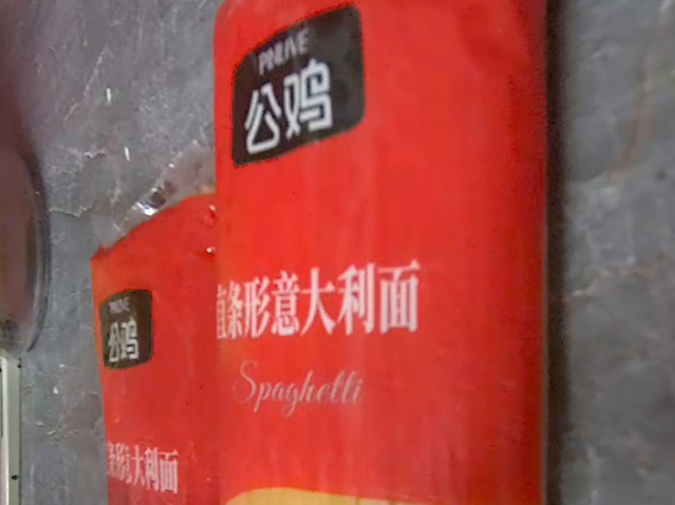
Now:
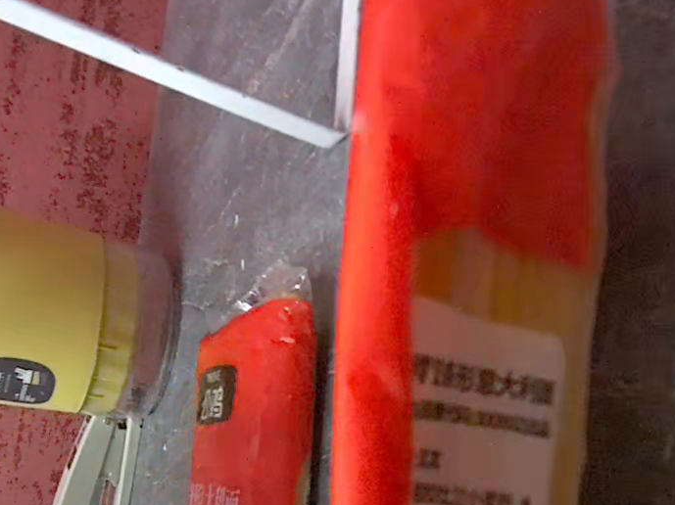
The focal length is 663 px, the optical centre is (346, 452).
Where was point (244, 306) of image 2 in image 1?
[146, 210]
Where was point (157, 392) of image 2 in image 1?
[34, 324]
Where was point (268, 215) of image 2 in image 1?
[155, 85]
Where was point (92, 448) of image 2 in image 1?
out of view
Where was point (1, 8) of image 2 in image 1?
out of view
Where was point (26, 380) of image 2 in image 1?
out of view
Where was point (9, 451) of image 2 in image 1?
out of view
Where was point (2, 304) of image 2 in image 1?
out of view
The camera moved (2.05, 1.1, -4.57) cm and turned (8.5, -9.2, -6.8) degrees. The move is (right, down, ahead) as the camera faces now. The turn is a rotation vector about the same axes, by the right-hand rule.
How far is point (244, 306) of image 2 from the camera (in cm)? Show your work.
Same point in image 1: (146, 210)
Lens distortion: small, but non-square pixels can throw off triangulation
Estimated depth ≈ 31.7 cm
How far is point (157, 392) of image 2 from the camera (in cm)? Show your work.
Same point in image 1: (34, 324)
Lens distortion: small, but non-square pixels can throw off triangulation
Estimated depth ≈ 42.7 cm
